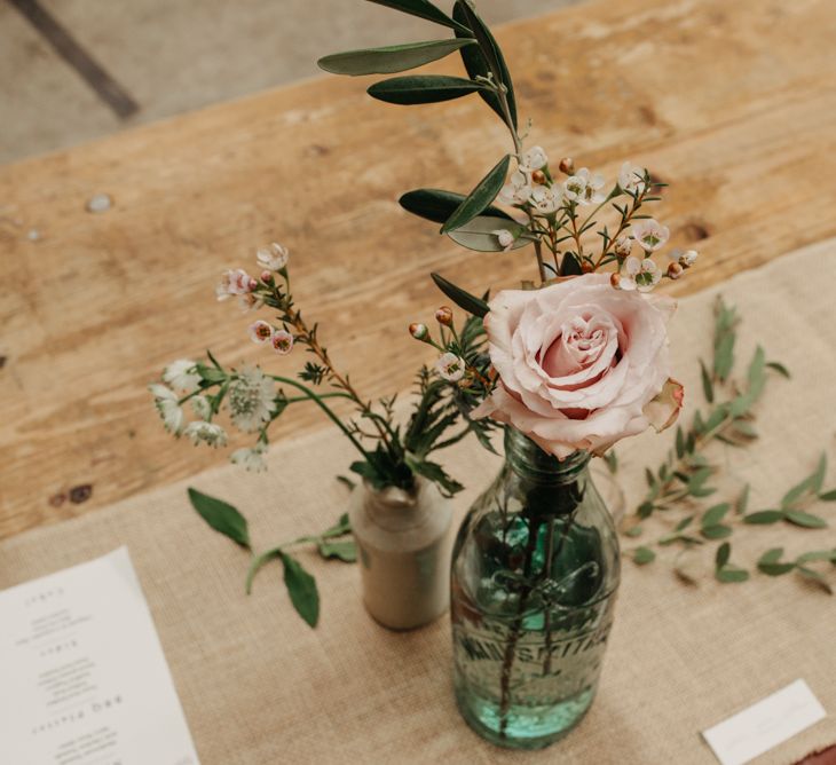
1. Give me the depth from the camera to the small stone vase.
About 85.6 cm.
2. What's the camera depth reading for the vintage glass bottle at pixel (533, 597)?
It's 79.6 cm away.
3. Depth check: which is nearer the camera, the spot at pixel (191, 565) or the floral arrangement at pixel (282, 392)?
That would be the floral arrangement at pixel (282, 392).
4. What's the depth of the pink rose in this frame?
I'd say 62.1 cm.
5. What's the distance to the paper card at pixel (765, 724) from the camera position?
About 88.8 cm.
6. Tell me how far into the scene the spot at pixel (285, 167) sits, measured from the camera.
The camera is 116.7 cm from the spot at pixel (285, 167).
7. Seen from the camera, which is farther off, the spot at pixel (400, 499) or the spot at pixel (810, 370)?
The spot at pixel (810, 370) is farther.
